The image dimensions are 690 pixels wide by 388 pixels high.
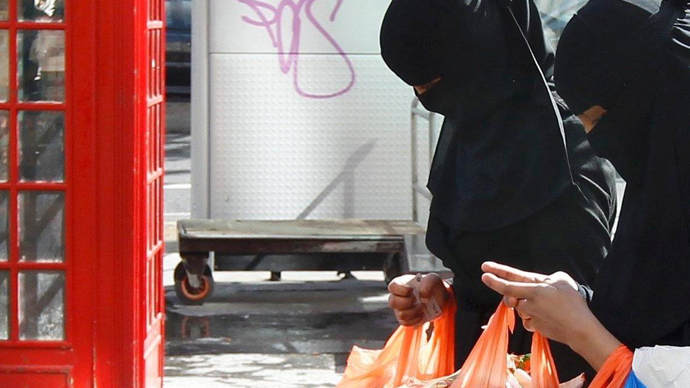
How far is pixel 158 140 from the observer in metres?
11.4

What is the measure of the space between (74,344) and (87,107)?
854mm

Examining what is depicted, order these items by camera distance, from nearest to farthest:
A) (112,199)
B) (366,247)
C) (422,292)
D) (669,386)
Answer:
1. (669,386)
2. (422,292)
3. (112,199)
4. (366,247)

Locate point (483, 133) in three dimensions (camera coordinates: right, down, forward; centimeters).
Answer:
(31, -13, 658)

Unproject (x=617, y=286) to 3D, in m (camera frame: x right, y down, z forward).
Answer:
(0.42, 0.14, 4.55)

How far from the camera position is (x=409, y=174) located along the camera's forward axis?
1634cm

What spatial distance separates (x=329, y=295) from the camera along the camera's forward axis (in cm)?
1728

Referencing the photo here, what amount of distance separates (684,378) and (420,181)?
11.9 metres

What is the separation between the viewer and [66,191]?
10362 millimetres

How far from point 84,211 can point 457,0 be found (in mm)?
3875

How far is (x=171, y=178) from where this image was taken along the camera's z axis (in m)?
27.0

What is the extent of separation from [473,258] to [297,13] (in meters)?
9.56

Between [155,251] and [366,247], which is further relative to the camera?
[366,247]

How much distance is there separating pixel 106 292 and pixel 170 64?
1075 inches

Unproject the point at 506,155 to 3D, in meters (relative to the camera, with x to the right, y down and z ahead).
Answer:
(0.35, -0.08, 6.39)

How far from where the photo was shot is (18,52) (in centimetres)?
1030

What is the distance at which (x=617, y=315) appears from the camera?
452 cm

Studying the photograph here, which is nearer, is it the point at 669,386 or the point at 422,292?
the point at 669,386

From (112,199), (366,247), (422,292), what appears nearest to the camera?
(422,292)

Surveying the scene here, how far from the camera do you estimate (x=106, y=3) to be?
10191mm

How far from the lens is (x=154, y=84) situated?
11139 millimetres

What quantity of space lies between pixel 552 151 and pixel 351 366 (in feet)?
2.27

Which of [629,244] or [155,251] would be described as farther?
[155,251]
